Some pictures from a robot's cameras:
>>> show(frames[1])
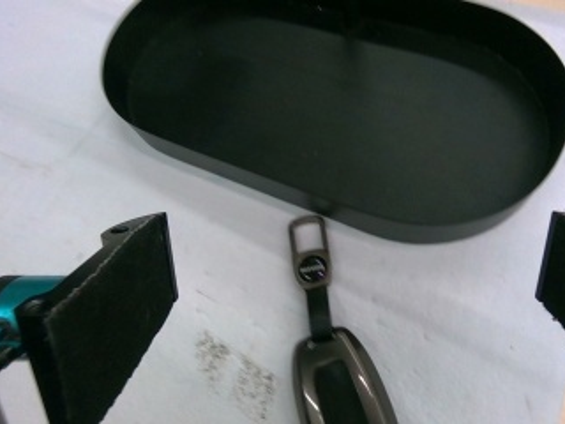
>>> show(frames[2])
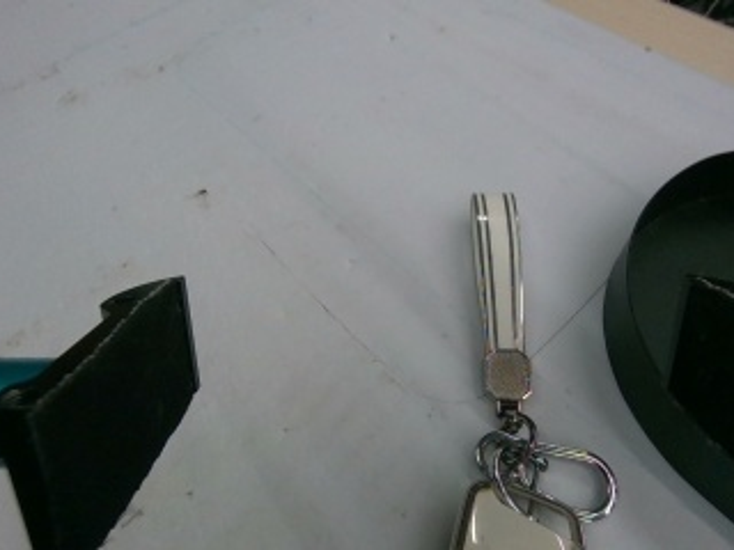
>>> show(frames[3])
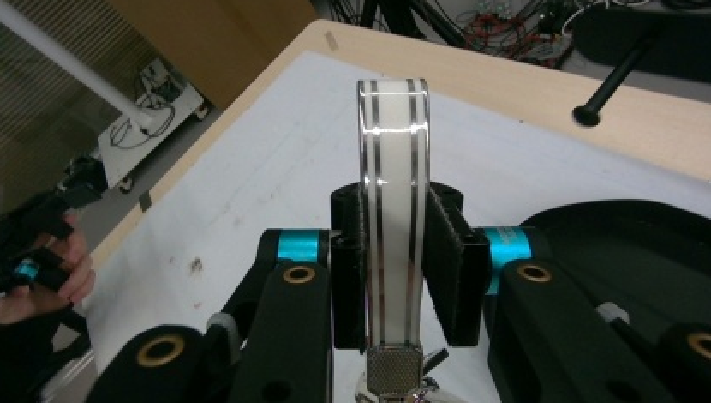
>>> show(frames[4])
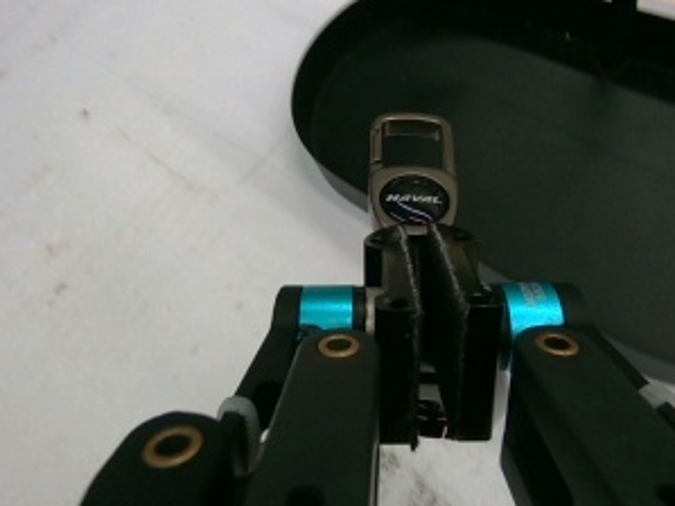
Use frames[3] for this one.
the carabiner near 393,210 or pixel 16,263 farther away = pixel 16,263
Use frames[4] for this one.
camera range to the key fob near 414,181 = 15.3 cm
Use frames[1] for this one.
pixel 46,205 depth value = 27.0 cm
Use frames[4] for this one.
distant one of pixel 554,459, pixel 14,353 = pixel 14,353
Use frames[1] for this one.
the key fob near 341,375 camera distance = 17.3 cm
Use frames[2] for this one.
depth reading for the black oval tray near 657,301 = 19.5 cm
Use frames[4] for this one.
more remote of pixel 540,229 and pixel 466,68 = pixel 466,68
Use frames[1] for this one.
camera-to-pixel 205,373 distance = 20.4 cm
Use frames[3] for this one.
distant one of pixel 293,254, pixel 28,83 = pixel 28,83
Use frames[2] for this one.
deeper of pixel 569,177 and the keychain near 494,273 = pixel 569,177
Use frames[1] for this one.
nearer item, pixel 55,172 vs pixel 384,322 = pixel 384,322
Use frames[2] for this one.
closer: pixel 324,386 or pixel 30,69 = pixel 324,386
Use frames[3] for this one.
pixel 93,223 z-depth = 186.6 cm
